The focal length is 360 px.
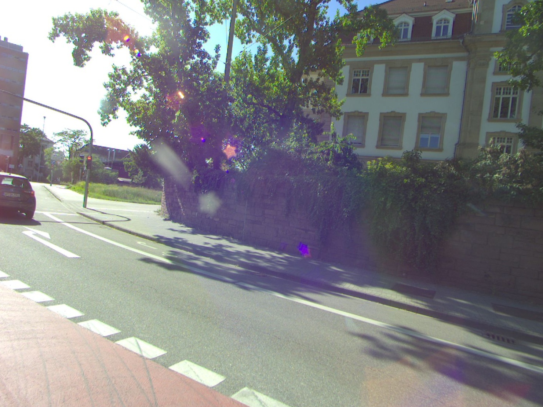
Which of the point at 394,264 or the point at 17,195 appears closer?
the point at 394,264

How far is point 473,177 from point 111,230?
12.0 metres

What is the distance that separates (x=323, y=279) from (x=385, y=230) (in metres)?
2.56

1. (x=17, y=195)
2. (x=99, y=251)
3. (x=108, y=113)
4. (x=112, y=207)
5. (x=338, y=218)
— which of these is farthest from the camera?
(x=112, y=207)

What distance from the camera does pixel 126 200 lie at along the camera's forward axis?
109 ft

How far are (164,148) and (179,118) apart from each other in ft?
13.7

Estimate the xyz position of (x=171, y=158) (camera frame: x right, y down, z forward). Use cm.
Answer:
(-584, -252, 2074)

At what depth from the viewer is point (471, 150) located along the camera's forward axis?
28283mm

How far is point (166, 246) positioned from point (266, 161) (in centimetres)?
480

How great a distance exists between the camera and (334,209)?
11042 mm

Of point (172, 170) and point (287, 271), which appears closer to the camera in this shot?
point (287, 271)

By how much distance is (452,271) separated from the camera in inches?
371

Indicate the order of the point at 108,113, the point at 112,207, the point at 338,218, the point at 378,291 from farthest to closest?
the point at 112,207 > the point at 108,113 > the point at 338,218 > the point at 378,291

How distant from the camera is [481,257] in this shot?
9.16 m

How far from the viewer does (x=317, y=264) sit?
34.8 ft

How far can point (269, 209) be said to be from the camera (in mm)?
12987

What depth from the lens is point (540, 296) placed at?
8.60 meters

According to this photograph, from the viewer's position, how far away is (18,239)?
27.8 feet

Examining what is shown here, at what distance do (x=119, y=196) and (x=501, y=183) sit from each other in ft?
105

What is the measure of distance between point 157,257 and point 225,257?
189 cm

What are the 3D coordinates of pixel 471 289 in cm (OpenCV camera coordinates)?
(491, 203, 919)

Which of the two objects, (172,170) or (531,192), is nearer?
(531,192)

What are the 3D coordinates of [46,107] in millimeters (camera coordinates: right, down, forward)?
(-12583, -5164, 19566)
